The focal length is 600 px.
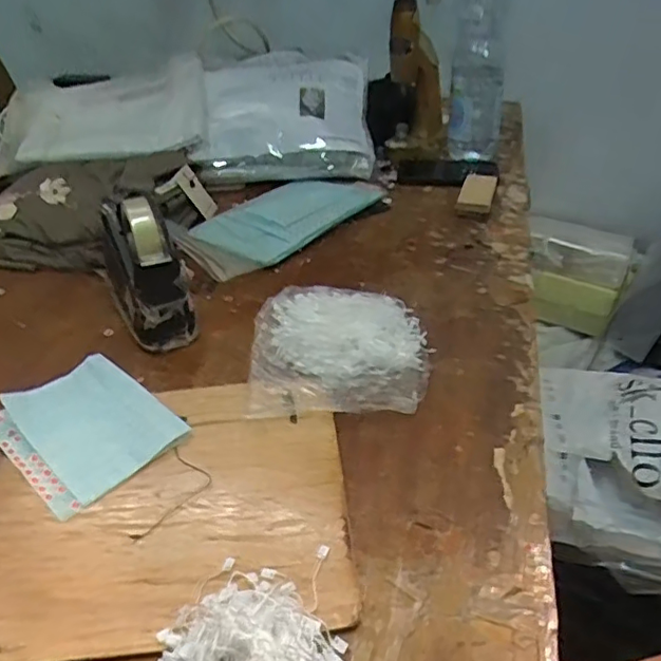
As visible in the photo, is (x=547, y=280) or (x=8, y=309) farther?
(x=547, y=280)

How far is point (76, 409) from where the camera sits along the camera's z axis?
561 millimetres

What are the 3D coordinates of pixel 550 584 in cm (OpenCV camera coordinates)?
(14.9, 17.2, 40.8)

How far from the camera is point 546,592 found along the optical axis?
1.322 ft

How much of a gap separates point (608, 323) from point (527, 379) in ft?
2.37

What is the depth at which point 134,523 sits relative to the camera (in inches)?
18.04

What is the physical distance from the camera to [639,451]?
2.688 feet

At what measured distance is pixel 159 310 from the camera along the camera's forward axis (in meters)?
0.61

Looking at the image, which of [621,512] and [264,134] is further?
[264,134]

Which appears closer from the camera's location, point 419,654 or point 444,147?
point 419,654

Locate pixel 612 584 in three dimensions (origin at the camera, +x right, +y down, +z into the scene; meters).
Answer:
(0.352, 0.317, 0.752)

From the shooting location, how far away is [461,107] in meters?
0.97

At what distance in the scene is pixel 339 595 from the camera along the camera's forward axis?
40.5cm

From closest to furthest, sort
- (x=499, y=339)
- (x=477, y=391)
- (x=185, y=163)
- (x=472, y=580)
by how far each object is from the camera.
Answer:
(x=472, y=580)
(x=477, y=391)
(x=499, y=339)
(x=185, y=163)

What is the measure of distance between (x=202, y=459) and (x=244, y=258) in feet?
1.09

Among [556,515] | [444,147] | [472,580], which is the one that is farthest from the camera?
[444,147]

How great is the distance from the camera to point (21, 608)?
407 mm

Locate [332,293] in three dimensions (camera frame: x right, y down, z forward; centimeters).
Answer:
(0.2, -4.0, 65.0)

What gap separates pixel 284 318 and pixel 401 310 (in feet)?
0.41

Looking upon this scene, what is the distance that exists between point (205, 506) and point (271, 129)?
2.207 feet

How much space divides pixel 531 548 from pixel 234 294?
441 mm

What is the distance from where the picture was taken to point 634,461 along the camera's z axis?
0.81m

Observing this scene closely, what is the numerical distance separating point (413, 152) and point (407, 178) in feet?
0.32
